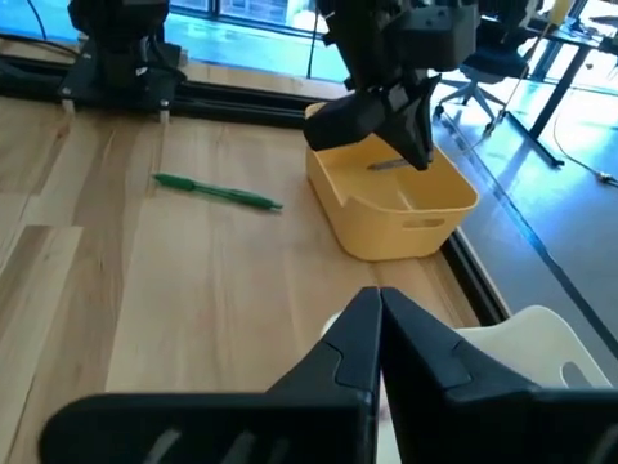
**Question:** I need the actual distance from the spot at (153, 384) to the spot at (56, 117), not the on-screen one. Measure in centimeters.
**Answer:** I get 36.7 centimeters.

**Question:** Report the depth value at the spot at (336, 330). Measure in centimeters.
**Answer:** Looks like 7.8 centimeters.

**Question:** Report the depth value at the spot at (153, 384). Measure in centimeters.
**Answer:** The depth is 29.6 centimeters.

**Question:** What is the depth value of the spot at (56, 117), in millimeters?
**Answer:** Around 505 millimeters.

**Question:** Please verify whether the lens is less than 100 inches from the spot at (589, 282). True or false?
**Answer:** True

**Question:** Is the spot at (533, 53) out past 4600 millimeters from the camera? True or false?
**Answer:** False

